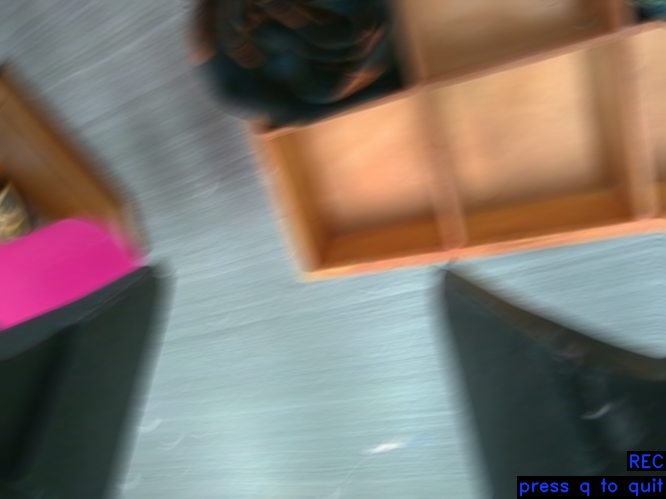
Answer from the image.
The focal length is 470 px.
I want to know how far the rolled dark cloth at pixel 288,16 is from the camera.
About 8.6 inches.
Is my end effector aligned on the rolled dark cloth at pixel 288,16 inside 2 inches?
Yes.
